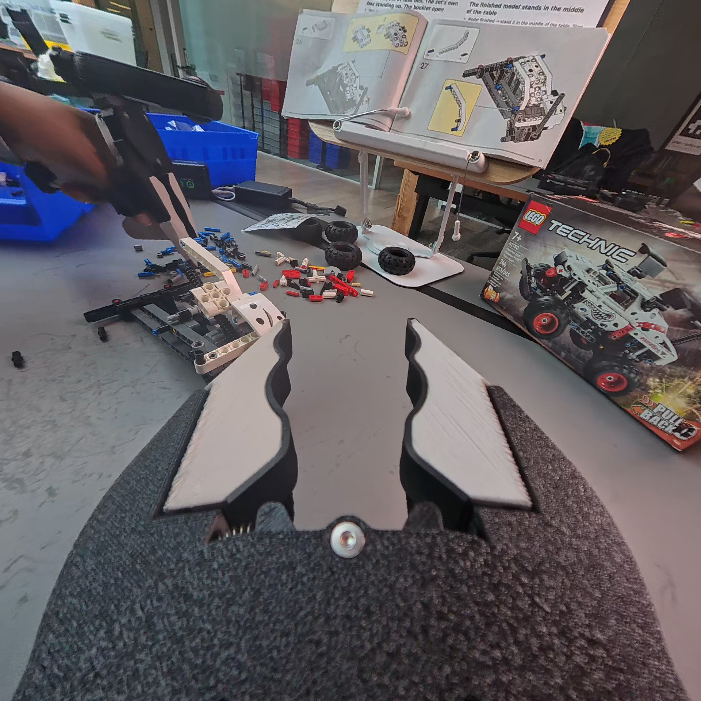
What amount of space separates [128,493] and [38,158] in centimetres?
37.9

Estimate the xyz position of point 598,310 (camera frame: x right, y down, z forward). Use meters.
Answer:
(0.247, -0.039, 0.292)

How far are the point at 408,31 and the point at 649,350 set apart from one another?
1.450ft

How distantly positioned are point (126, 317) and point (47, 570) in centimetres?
21.4

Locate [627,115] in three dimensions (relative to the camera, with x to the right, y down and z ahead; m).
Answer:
(2.345, -1.990, 2.487)

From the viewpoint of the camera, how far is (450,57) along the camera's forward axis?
349 mm

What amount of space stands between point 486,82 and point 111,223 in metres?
0.54

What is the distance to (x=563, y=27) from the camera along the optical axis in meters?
0.30

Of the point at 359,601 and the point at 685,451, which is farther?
the point at 685,451

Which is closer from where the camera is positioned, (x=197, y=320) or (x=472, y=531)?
(x=472, y=531)

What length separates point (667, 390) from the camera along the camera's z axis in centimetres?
25.4

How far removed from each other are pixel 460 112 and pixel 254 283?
1.057 feet

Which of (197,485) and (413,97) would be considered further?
(413,97)

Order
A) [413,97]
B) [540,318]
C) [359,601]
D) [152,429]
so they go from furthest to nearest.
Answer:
1. [413,97]
2. [540,318]
3. [152,429]
4. [359,601]

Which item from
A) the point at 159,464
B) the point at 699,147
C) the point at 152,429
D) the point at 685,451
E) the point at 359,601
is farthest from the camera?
the point at 699,147

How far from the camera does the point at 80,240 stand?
396 mm

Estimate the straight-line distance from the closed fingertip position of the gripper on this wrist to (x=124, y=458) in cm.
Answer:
17.2

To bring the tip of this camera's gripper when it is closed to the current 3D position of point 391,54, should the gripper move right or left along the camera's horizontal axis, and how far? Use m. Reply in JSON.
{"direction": "right", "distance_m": 0.050}

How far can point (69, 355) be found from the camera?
245 mm

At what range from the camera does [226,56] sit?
4.36m

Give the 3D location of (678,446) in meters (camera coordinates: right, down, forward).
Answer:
(0.282, 0.083, 0.253)

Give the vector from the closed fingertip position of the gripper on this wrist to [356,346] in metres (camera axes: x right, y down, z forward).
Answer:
(0.006, 0.010, 0.156)

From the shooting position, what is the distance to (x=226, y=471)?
6.7 cm

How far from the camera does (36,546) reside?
0.492 feet

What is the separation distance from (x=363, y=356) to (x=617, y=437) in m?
0.24

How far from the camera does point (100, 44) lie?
3.01 metres

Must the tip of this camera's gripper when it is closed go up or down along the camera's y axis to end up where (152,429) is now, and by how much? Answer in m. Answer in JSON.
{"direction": "down", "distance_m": 0.070}
